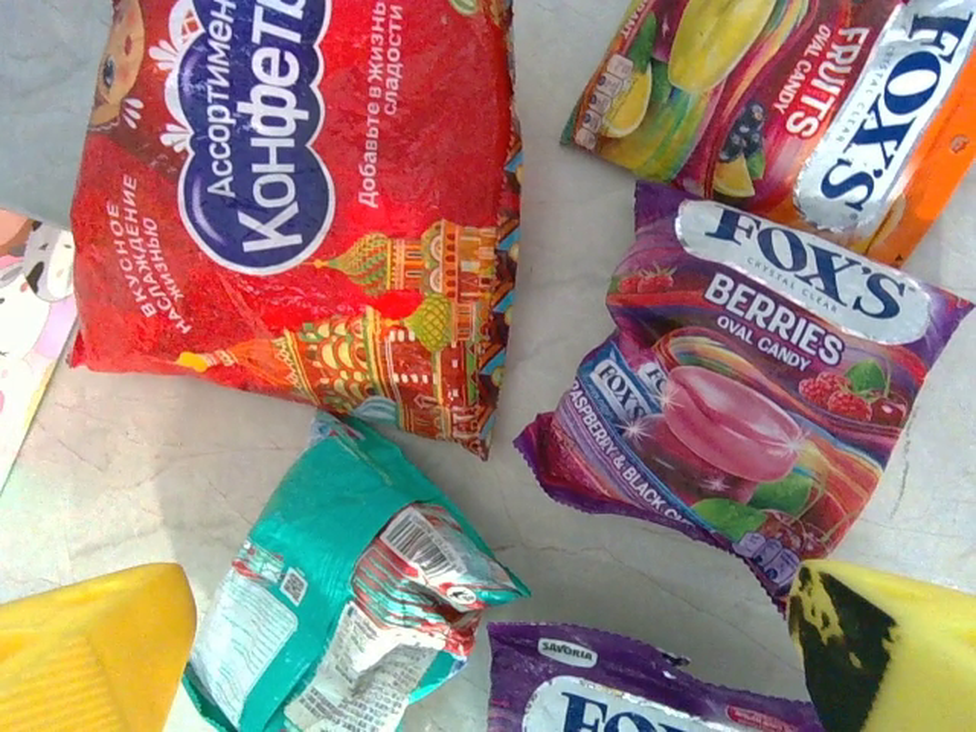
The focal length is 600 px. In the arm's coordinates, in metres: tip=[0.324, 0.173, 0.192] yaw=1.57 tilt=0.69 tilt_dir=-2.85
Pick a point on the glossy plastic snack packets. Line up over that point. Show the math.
Glossy plastic snack packets: at (717, 397)
Where the gripper would land: (583, 524)
Error right in the image ≈ 0.054 m
Error up in the image ≈ 0.048 m
Image right, in the arm's axes = (cos(yaw), sin(yaw)) = (cos(1.57), sin(1.57)) = (0.001, 1.000)
Image up, in the arm's axes = (-sin(yaw), cos(yaw)) = (-1.000, 0.001)
Move = error right × image right + error up × image up = 0.054 × (0.001, 1.000) + 0.048 × (-1.000, 0.001) = (-0.048, 0.054) m
New position = tip + move = (0.324, 0.173) + (-0.048, 0.054) = (0.276, 0.227) m
Distance to move = √((-0.048)² + 0.054²) = 0.072 m
Already lined up (within 0.02 m)? 0.072 ≥ 0.02, so no
